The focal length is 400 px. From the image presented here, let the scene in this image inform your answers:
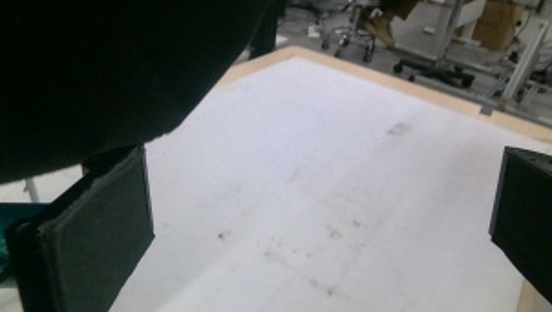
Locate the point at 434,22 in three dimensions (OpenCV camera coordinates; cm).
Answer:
(142.8, -120.7, 351.6)

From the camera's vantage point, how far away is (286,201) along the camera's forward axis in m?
0.451

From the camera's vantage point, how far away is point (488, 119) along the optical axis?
2.247 ft

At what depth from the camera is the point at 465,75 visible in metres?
2.402

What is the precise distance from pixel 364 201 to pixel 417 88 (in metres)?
0.402

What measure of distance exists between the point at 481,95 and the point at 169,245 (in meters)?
2.333

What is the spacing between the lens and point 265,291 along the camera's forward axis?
351 millimetres

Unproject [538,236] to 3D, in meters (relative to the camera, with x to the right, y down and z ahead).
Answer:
(0.054, 0.017, 0.081)

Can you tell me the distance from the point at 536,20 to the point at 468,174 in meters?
2.004

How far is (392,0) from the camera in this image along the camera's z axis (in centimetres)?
257.9

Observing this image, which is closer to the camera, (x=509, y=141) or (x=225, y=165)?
(x=225, y=165)

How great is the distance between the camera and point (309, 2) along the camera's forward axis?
359.3 centimetres

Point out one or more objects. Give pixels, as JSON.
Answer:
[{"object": "dark cloth", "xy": [66, 42]}]

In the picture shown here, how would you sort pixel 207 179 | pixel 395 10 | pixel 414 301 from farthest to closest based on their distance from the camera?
pixel 395 10, pixel 207 179, pixel 414 301

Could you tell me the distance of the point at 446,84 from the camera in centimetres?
225.2

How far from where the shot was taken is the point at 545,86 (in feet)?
7.745

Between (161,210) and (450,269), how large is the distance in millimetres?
298

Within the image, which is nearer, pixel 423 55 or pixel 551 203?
pixel 551 203
